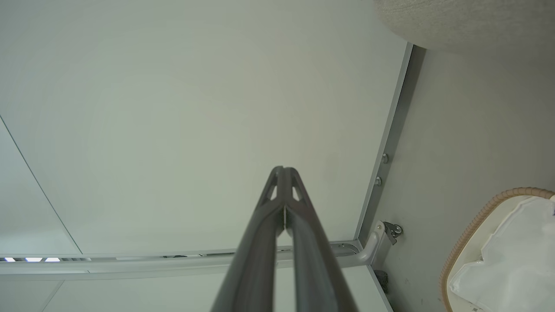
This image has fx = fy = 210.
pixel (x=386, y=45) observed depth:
57 centimeters
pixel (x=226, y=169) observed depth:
72 centimeters
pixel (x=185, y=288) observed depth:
73 centimeters
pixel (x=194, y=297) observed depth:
70 centimeters
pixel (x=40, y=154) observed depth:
62 centimeters
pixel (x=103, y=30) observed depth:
50 centimeters
